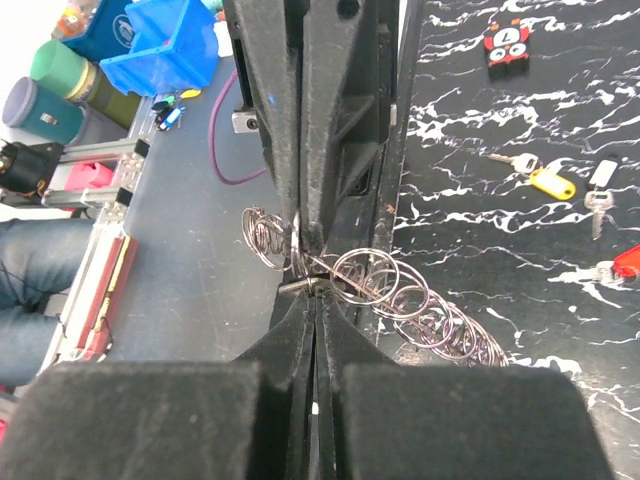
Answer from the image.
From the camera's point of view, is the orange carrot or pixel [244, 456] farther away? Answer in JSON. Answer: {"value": null}
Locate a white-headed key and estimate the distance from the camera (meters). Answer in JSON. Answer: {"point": [603, 174], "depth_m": 0.41}
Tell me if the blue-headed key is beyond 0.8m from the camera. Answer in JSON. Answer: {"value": null}
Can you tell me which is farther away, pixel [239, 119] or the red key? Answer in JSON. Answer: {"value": "red key"}
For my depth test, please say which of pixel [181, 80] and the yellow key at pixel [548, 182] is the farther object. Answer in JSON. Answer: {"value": "pixel [181, 80]"}
